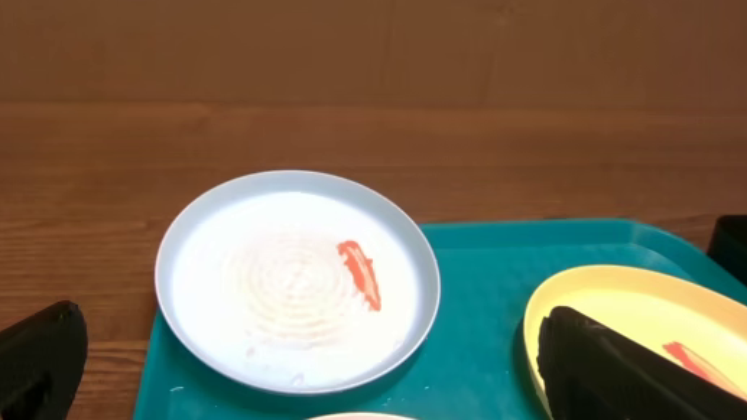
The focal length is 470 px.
Tell me the distance between the camera and the turquoise tray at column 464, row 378. I need it in inches. Roughly is fine.
=> About 11in
Estimate how far the turquoise tray sits to the left or right of the gripper tips. I need it in inches. Roughly is fine.
=> 3in to the right
